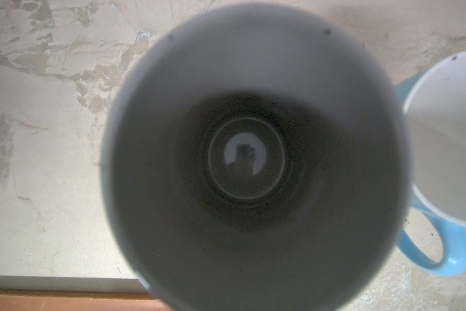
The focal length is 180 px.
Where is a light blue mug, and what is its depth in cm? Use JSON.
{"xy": [451, 97], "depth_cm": 11.9}
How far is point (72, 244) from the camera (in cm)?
20.8
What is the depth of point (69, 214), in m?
0.21
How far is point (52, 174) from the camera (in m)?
0.21
